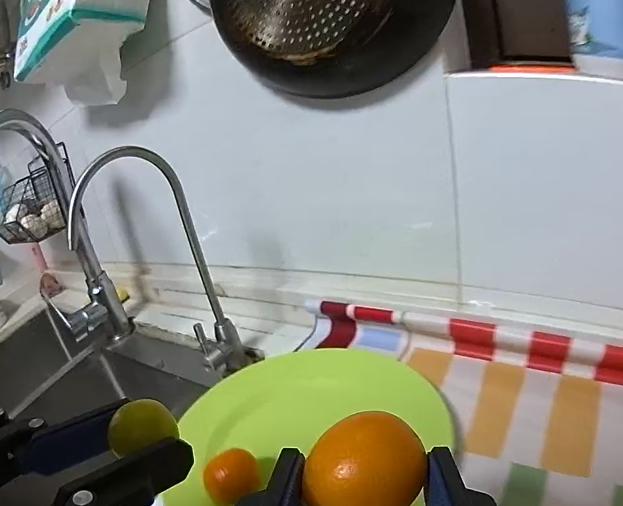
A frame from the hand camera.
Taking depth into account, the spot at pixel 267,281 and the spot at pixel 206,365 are 129 mm apart.
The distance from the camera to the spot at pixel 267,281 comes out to 484 mm.
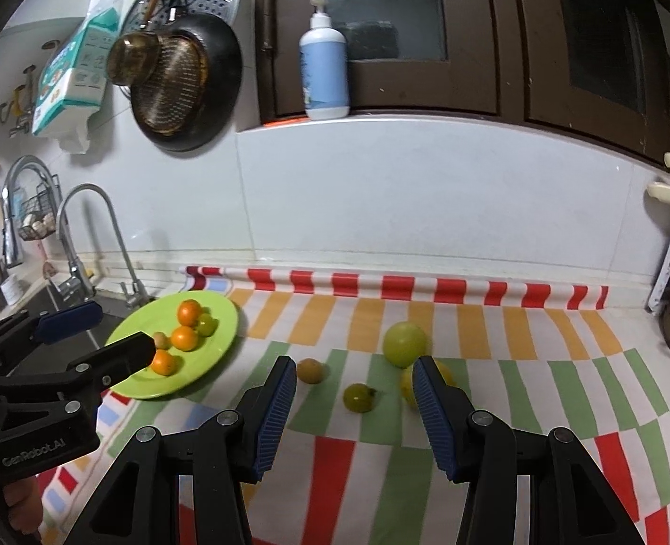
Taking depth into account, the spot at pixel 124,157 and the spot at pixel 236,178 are 280 mm apart.
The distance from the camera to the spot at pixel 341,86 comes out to 325 mm.
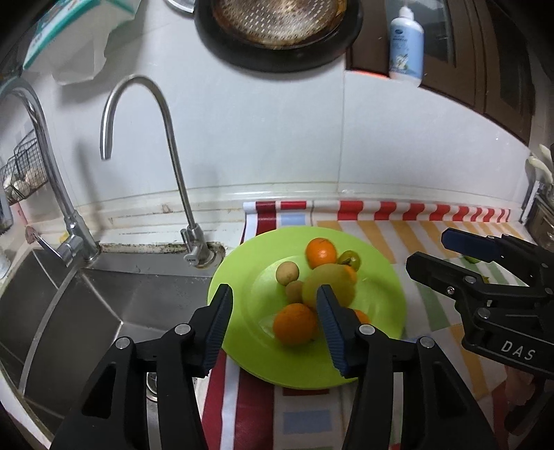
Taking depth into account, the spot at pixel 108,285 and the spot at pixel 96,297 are 33 mm apart.
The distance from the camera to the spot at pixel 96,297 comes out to 252 mm.
